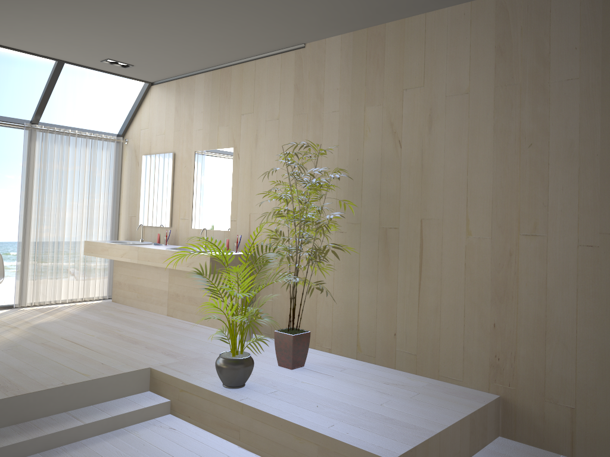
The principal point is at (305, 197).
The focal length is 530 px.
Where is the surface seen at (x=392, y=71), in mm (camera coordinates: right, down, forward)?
(705, -1006, 4231)

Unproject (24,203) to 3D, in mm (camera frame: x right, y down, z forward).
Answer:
(-3160, 78, 5933)

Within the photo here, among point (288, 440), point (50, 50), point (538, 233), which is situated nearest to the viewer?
point (288, 440)

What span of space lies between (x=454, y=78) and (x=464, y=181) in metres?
0.76

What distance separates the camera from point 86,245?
6340mm

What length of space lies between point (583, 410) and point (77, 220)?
18.2 feet

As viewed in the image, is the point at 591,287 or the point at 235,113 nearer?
the point at 591,287

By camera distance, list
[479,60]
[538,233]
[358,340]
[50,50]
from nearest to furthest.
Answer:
[538,233] < [479,60] < [358,340] < [50,50]

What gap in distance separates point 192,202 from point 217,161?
0.59 metres

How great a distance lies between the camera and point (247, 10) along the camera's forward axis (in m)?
4.14

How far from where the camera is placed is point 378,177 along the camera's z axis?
426cm

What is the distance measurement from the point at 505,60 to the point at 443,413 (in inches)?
92.7

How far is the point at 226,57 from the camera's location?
212 inches

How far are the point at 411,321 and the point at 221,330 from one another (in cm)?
143

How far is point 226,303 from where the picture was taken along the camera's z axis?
3.39 m

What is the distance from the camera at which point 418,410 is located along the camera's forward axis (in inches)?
126

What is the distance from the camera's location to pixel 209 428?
11.2 ft

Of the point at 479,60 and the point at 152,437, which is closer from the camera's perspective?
the point at 152,437

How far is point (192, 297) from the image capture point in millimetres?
5572

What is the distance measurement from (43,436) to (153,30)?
3297 mm

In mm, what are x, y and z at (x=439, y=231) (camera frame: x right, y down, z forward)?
(990, 257, 3888)

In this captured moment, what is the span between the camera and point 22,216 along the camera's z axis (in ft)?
19.4

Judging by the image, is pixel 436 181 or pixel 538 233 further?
pixel 436 181
